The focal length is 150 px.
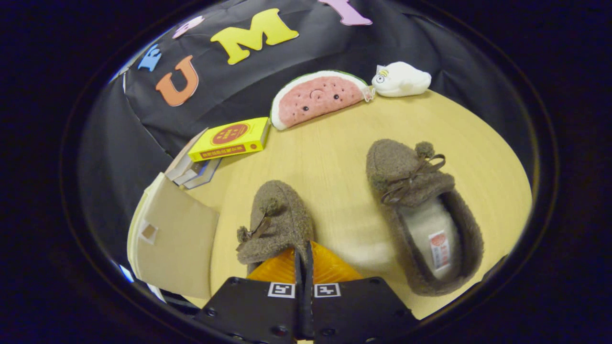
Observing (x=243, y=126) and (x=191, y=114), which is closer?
(x=243, y=126)

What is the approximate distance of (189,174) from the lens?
41.7 cm

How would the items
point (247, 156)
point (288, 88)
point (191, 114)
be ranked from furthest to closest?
1. point (191, 114)
2. point (247, 156)
3. point (288, 88)

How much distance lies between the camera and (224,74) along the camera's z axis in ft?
1.60

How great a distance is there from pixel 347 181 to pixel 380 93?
35.8 centimetres

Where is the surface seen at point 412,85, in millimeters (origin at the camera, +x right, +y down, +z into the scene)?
(277, -277, 274)

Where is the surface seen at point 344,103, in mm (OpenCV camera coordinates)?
(94, -224, 377)

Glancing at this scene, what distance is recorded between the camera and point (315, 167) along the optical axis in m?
0.28

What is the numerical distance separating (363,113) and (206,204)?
502 millimetres

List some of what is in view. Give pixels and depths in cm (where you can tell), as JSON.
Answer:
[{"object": "watermelon-slice plush", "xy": [315, 98], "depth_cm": 36.1}, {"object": "round pale wooden table", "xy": [330, 148], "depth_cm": 29.9}, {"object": "beige storage box", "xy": [169, 239]}, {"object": "white plush", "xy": [401, 79], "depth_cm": 27.6}, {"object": "yellow carton", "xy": [232, 138], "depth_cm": 40.9}]

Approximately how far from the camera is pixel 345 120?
0.36m

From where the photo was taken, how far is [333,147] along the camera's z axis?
297mm

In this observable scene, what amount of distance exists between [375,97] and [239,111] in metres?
0.62

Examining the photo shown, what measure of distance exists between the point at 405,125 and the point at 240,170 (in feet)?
1.38

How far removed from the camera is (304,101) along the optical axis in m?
0.37

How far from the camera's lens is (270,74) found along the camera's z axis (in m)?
0.53

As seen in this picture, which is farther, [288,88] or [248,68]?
[248,68]

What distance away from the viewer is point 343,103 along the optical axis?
377 mm
